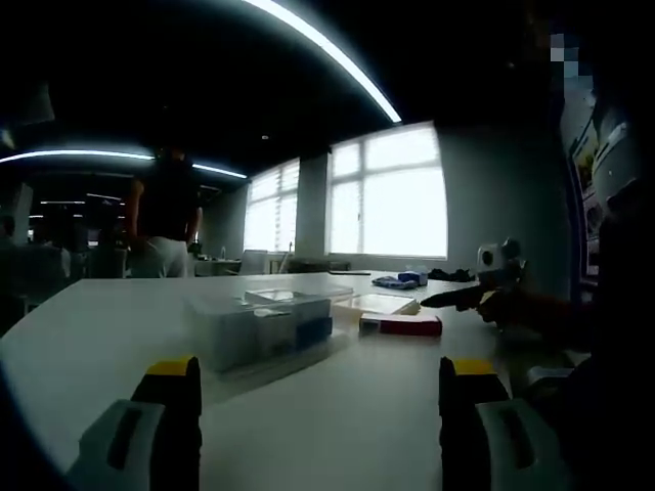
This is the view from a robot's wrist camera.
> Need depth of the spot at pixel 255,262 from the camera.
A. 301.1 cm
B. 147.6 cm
A
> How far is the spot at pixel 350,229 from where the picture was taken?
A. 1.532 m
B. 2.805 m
B
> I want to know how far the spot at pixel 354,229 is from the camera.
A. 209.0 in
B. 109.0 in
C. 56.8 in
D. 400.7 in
B
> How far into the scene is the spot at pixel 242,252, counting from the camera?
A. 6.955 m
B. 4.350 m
B
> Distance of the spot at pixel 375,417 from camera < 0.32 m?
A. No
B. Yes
B
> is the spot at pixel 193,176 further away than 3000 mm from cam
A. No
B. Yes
A
